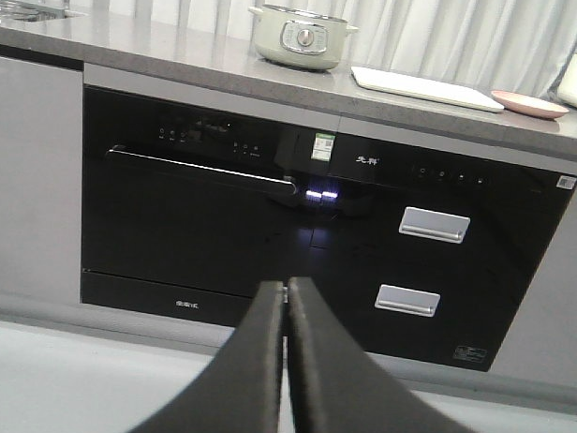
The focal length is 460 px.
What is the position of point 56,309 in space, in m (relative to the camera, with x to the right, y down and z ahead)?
(-0.652, 0.261, 1.318)

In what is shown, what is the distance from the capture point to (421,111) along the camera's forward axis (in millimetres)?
1032

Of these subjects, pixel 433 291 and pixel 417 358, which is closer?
pixel 433 291

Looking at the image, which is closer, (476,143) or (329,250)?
(476,143)

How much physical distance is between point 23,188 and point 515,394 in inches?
59.88

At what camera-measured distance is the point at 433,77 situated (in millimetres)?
1649

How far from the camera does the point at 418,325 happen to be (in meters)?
1.32

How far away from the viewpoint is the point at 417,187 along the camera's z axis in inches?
44.00

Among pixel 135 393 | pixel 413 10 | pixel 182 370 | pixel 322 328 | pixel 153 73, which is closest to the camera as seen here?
pixel 322 328

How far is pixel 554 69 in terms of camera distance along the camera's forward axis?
1589 millimetres

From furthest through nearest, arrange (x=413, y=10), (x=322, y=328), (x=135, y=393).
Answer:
(x=413, y=10), (x=135, y=393), (x=322, y=328)

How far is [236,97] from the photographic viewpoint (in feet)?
3.33

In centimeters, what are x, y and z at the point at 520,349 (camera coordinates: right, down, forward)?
(65.8, 37.6, 135.5)

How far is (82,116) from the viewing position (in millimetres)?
1051

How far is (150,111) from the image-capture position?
1.03 meters

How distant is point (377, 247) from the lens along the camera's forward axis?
1.20 metres

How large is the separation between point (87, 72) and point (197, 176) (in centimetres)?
32.8

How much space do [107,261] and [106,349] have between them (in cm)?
27.1

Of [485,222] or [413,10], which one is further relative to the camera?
[413,10]

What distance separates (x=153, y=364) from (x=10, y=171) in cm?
63.9

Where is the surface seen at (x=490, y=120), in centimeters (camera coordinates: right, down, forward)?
(46.4, -22.2, 106.9)

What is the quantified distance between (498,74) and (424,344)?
0.99m

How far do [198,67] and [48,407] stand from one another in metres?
0.87
